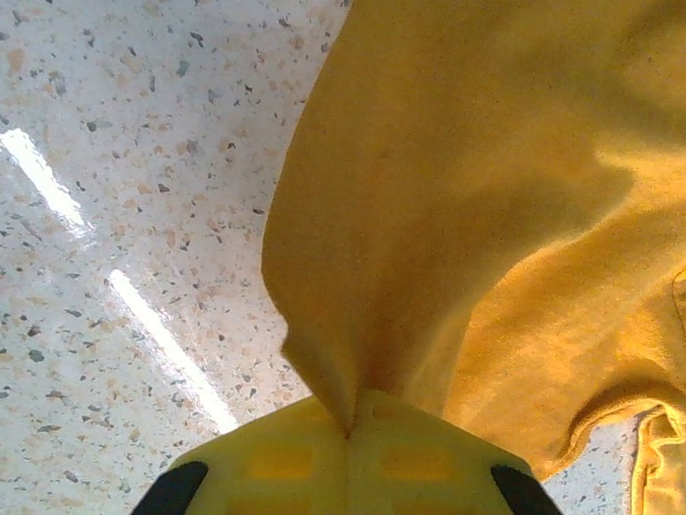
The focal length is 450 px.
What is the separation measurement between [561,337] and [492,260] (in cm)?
3.8

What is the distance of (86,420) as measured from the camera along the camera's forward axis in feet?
0.41

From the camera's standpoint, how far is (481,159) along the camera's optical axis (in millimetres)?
118

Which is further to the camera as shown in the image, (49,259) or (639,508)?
(639,508)

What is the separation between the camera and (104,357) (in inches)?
4.70

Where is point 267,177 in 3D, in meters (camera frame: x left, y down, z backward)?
(0.019, -0.020, -0.110)

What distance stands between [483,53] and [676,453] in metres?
0.17

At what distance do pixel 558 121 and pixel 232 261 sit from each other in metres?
0.09

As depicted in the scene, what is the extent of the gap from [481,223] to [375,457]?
3.02 inches

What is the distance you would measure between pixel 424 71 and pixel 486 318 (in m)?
0.07

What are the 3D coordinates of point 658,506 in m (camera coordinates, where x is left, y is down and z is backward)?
(-0.130, 0.102, -0.185)

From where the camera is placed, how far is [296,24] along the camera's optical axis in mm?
99

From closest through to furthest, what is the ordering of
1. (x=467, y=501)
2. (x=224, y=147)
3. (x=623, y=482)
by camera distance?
1. (x=467, y=501)
2. (x=224, y=147)
3. (x=623, y=482)

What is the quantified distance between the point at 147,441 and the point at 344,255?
80mm

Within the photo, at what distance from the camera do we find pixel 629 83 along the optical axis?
11.6cm

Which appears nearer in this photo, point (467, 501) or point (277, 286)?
point (467, 501)

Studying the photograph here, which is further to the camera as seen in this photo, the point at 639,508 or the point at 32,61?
the point at 639,508

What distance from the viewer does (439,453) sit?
0.07 meters

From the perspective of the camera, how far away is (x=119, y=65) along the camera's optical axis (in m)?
0.10

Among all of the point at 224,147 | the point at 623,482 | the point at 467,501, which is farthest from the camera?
the point at 623,482

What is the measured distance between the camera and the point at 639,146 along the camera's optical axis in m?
0.12

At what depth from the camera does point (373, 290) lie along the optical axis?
0.401 feet

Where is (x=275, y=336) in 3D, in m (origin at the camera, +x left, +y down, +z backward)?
(0.019, 0.022, -0.127)
